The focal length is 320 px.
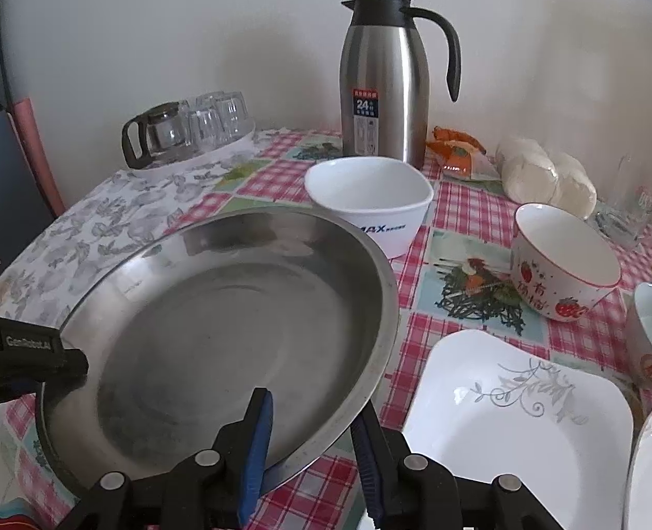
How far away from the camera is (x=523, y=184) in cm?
35.2

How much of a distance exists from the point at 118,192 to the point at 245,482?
57.4 centimetres

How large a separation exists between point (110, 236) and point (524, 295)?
482mm

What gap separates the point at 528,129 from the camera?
1.557 ft

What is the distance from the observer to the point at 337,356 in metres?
0.163

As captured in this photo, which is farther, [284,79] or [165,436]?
[284,79]

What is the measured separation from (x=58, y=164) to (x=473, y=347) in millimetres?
1571

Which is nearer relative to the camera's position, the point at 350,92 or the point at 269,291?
the point at 269,291

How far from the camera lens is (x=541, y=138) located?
1.550 ft

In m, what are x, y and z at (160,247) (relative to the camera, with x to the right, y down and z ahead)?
(-0.132, -0.018, 0.231)

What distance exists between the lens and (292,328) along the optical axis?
0.611 ft

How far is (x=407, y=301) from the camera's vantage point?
0.250 metres

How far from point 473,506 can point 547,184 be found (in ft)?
1.360

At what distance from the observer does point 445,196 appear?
378 mm

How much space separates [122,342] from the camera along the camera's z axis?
0.193 m

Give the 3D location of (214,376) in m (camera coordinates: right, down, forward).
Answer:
(-0.066, 0.064, 0.172)

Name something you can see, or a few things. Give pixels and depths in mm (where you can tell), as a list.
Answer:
- steel thermos jug [385,75]: 355 mm
- strawberry bowl [562,261]
- white bowl [369,199]: 334 mm
- square white plate [509,427]: 158 mm

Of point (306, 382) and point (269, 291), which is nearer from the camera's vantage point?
point (306, 382)
